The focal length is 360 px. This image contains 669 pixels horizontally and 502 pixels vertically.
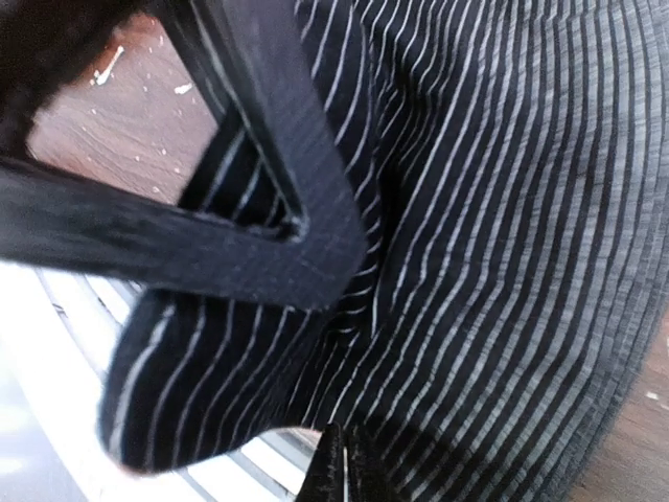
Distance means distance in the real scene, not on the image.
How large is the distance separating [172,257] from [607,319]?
0.347 ft

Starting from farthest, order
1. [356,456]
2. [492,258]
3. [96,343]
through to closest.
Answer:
[96,343] > [492,258] > [356,456]

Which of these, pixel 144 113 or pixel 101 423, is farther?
pixel 144 113

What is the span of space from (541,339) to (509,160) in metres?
0.053

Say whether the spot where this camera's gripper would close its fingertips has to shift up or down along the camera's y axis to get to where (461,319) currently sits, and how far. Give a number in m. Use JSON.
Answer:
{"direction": "up", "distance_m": 0.035}

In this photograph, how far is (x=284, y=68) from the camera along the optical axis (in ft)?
0.131

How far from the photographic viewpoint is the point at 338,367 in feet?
0.349

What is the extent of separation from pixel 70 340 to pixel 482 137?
223 mm

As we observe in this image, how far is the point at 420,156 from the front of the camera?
10.6 cm

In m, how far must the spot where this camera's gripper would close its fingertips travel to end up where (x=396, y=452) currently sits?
0.016

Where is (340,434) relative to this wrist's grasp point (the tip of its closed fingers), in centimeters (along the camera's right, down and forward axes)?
(-0.1, -0.7, -0.9)

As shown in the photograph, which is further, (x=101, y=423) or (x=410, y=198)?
(x=410, y=198)

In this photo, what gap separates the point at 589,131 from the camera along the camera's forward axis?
8.7 centimetres

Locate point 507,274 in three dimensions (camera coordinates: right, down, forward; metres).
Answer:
(0.047, 0.007, 0.092)

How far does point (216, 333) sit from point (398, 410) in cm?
6.6

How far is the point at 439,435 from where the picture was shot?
90mm

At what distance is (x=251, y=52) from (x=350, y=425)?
10.0 cm

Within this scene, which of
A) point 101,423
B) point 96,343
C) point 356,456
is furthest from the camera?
point 96,343

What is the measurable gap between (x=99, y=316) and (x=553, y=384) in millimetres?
196

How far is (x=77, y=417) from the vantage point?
0.145m

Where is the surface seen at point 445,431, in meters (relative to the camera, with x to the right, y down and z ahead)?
(0.031, 0.053, 0.090)

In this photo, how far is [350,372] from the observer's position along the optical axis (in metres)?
0.104

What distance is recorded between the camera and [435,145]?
10.5cm

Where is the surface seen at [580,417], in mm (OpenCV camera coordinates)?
(70, 49, 78)

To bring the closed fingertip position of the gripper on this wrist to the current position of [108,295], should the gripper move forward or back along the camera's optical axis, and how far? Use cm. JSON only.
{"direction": "forward", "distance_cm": 6.0}

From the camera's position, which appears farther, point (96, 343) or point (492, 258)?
point (96, 343)

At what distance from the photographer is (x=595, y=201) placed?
84mm
